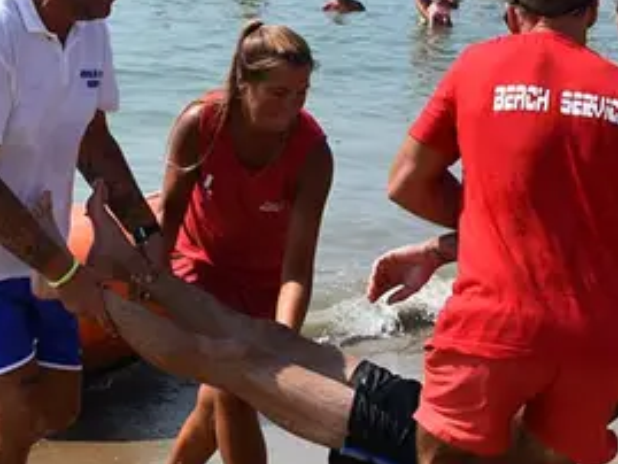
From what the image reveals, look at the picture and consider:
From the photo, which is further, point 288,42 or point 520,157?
point 288,42

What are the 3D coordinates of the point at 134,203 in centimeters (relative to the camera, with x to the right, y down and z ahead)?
(-44, -7, 431)

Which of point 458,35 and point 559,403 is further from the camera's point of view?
point 458,35

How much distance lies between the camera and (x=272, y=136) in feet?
14.4

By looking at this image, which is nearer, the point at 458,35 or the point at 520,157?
the point at 520,157

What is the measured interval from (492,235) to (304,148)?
3.94ft

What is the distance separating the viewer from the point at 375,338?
770 centimetres

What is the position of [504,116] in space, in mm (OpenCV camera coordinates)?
(357, -215, 3221)

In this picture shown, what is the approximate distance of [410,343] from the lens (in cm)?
762

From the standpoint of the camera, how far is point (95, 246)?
402 centimetres

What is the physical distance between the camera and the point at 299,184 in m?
4.41

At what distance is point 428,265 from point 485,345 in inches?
25.9

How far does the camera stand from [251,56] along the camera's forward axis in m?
4.20

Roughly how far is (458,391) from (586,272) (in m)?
0.33

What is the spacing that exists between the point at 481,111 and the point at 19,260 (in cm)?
116

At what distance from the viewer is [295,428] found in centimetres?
385

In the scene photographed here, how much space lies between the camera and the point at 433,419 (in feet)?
11.0

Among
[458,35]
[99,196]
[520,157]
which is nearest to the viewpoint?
[520,157]

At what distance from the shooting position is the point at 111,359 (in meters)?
6.74

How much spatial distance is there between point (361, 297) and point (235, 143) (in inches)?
161

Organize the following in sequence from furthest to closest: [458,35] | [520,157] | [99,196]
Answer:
[458,35] → [99,196] → [520,157]

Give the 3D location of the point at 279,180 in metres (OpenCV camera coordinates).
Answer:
(-0.08, -0.13, 4.41)

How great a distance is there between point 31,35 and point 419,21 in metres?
17.4
